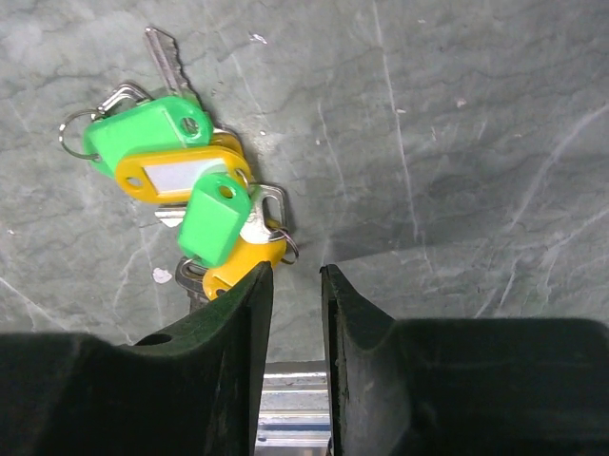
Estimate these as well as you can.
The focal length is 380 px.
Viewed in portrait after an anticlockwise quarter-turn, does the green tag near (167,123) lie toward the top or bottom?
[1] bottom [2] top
1
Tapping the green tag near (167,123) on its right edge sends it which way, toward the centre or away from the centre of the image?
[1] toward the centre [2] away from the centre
2
